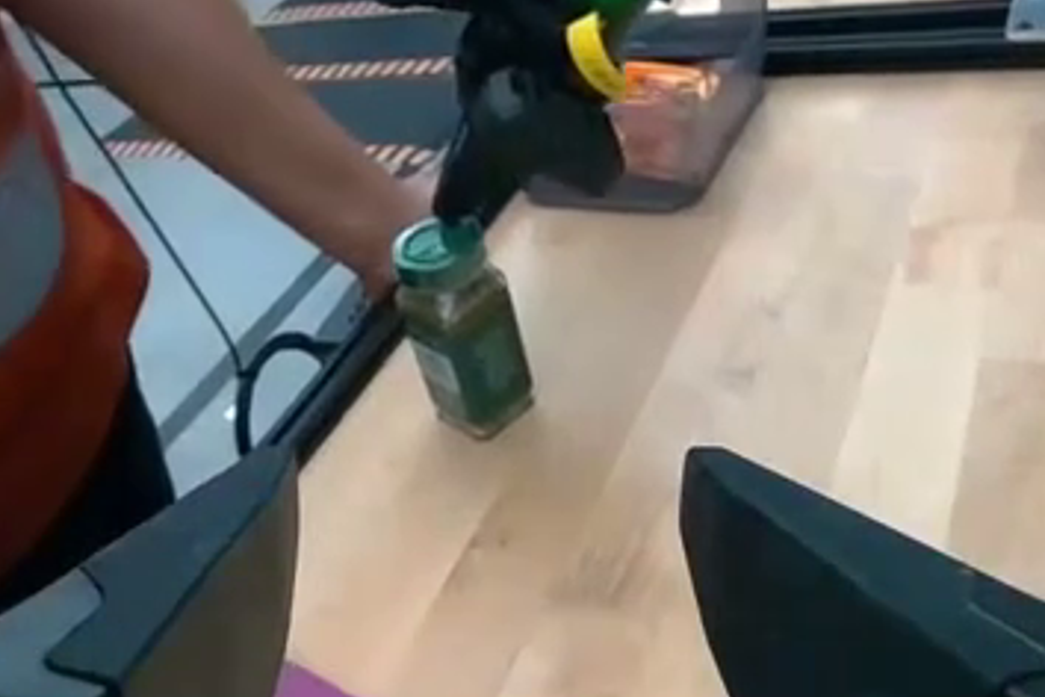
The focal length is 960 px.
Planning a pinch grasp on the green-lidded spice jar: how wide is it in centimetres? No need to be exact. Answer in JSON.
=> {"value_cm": 5}
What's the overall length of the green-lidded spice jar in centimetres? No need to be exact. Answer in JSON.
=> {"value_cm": 12}
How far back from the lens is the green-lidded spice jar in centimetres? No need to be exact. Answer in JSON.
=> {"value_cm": 48}
